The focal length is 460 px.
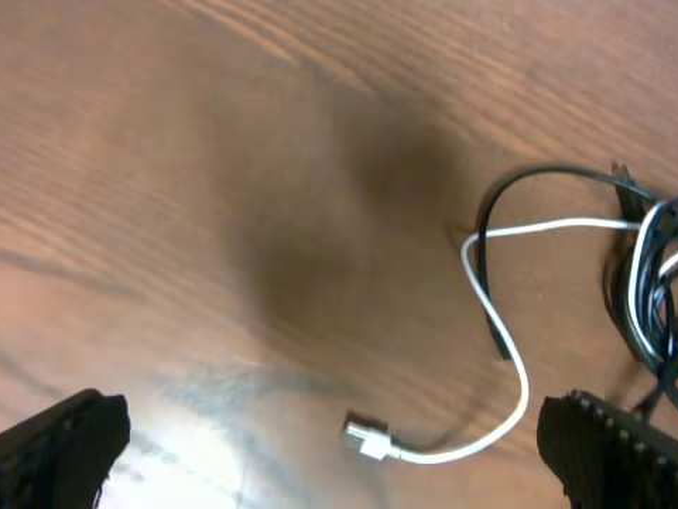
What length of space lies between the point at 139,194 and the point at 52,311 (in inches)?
3.27

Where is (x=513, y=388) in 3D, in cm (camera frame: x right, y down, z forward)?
(10.8, 8.3, 28.3)

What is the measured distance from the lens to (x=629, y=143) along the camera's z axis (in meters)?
0.334

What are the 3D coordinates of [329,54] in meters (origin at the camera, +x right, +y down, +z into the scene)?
(-0.006, -0.139, 0.318)

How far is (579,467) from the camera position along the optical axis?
8.9cm

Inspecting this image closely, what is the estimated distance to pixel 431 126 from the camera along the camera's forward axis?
12.43 inches

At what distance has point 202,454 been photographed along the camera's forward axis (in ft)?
0.831

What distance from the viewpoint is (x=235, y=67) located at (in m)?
0.307

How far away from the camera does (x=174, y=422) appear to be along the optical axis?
0.255 m

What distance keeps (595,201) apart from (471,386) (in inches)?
6.23

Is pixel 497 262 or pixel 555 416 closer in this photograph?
pixel 555 416

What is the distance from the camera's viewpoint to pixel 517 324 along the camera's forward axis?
11.52 inches

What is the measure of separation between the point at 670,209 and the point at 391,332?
0.650 feet

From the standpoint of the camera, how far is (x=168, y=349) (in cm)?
26.3

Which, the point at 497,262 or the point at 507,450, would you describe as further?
the point at 497,262

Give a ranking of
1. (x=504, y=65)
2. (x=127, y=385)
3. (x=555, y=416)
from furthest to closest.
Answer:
(x=504, y=65)
(x=127, y=385)
(x=555, y=416)

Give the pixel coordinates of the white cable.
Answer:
(524,385)
